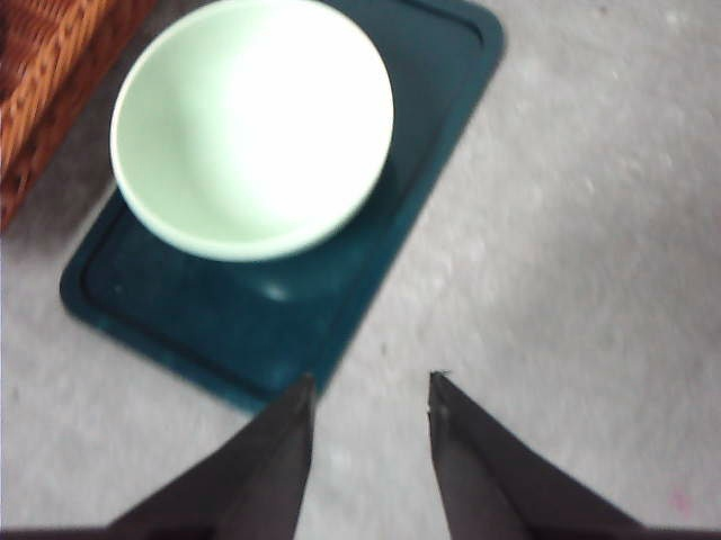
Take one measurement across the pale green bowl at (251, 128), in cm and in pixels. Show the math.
Real size ≈ 13.0 cm
Opposite edges: (110, 130), (391, 130)
Size in pixels = 391 - 110 = 281 px
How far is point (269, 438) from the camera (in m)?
0.092
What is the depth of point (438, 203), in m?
0.285
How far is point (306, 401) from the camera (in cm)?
10.9
